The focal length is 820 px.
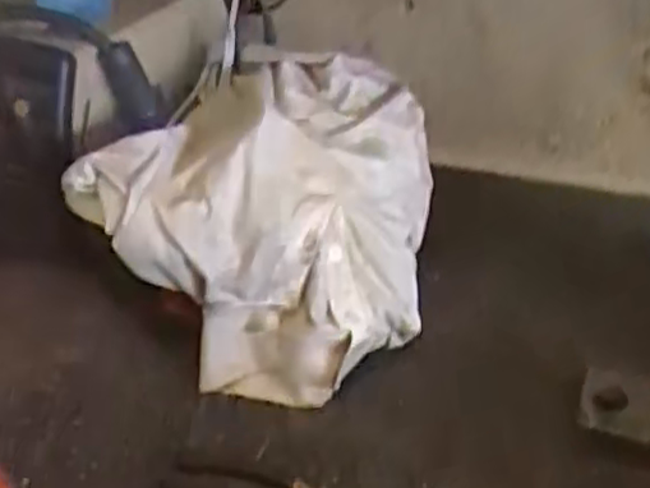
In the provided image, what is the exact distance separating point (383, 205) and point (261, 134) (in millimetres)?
128

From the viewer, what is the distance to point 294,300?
646 millimetres

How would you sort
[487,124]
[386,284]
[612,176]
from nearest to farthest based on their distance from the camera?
[386,284] → [612,176] → [487,124]

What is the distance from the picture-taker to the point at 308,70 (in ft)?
2.443

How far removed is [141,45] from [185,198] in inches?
9.02

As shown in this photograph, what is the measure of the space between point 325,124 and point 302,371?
21.3 centimetres

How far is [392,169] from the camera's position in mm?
692

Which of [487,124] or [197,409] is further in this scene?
[487,124]

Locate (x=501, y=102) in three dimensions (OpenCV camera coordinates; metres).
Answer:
(0.256, -0.205, 1.193)

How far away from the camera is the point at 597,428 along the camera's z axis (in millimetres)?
600

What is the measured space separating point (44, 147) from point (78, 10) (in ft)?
0.405

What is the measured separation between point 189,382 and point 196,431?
0.055m

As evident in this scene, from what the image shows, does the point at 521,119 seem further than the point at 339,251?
Yes

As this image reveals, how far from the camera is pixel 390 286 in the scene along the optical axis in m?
0.657

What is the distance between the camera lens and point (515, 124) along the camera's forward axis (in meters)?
1.242

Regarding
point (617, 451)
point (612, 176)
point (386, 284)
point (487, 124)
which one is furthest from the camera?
point (487, 124)

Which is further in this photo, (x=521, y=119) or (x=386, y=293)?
(x=521, y=119)

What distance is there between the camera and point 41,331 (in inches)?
28.76

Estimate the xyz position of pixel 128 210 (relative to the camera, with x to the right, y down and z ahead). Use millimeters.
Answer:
(-147, -25, 614)

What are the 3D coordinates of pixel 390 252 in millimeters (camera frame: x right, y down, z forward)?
(51, 7, 649)

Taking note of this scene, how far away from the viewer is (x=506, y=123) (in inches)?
48.45

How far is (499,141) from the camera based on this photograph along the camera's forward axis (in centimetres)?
124.9

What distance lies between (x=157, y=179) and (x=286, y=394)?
7.87 inches
